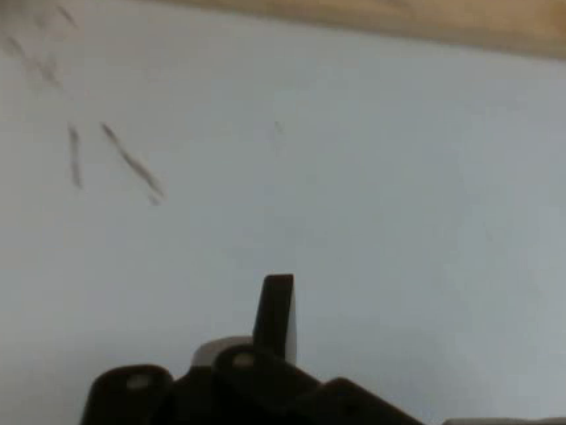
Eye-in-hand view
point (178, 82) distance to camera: 35.6 centimetres
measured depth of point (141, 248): 34.0 centimetres
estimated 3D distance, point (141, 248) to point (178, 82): 7.6 centimetres
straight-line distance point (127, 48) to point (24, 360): 14.1 centimetres
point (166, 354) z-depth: 32.8 centimetres
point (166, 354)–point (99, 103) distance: 11.5 centimetres
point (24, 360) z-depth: 33.5 centimetres
